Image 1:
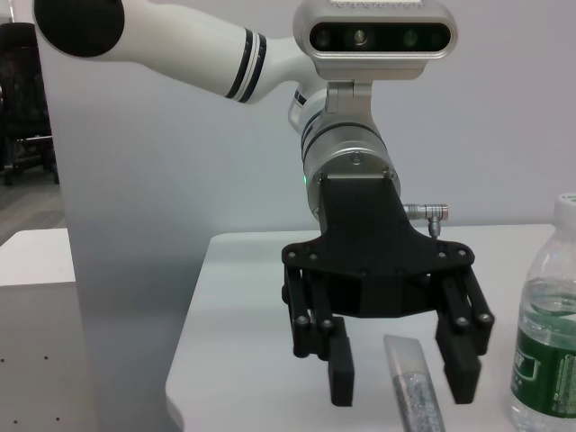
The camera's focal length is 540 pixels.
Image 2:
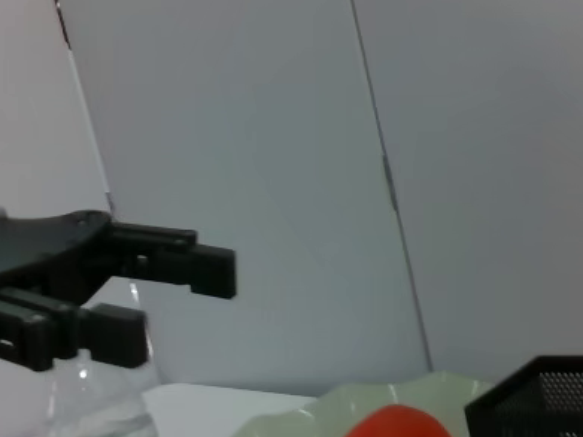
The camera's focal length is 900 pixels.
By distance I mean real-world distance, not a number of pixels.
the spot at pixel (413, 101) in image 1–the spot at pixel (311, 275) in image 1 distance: 23 inches
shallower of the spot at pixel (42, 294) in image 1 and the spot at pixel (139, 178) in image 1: the spot at pixel (139, 178) in image 1
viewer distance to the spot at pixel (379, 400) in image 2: 25 inches
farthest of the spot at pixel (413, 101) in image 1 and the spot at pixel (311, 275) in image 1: the spot at pixel (413, 101) in image 1
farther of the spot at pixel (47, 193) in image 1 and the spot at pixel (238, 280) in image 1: the spot at pixel (47, 193) in image 1
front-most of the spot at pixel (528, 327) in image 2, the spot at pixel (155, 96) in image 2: the spot at pixel (528, 327) in image 2
